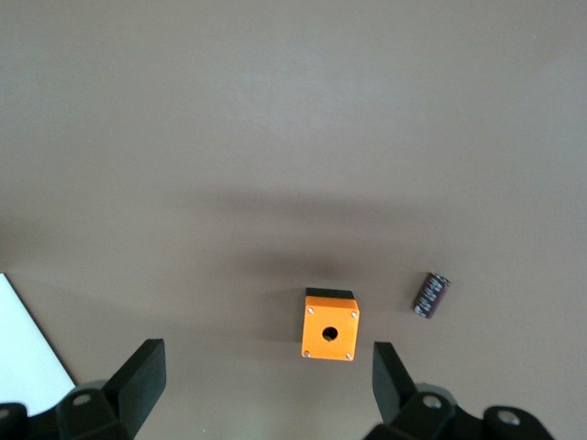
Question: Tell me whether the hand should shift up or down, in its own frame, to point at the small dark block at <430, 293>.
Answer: Down

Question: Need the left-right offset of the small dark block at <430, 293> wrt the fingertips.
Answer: 205 millimeters to the right

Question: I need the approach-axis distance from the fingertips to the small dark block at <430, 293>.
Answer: About 329 millimeters

